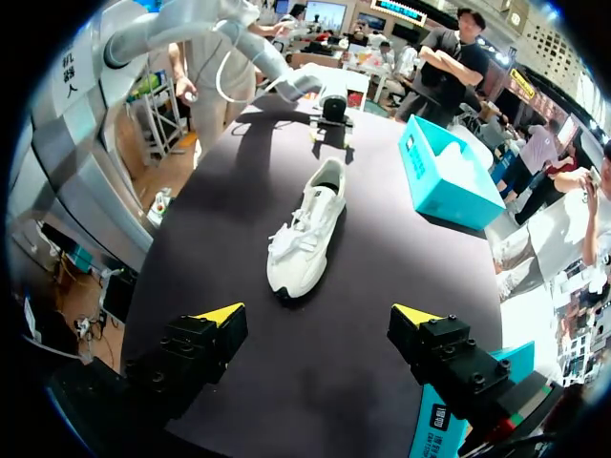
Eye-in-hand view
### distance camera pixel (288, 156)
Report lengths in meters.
0.553

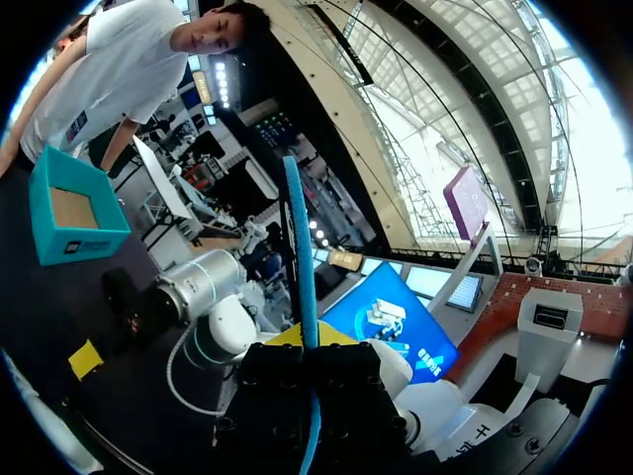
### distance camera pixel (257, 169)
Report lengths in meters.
6.327

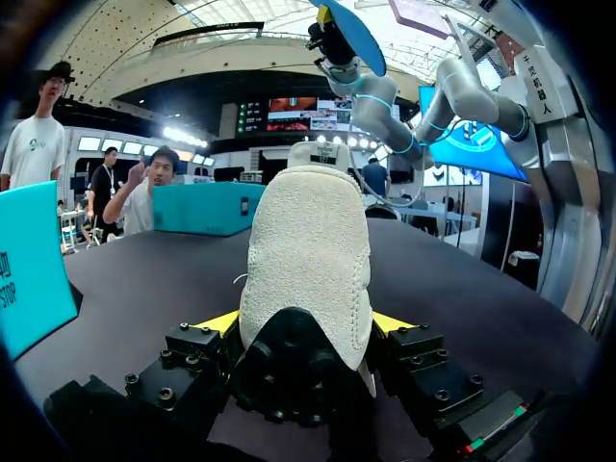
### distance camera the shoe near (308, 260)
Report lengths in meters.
0.063

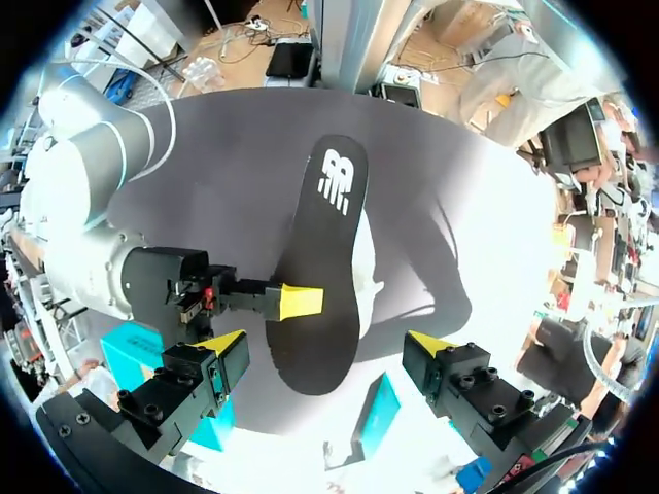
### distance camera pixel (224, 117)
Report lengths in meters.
0.386

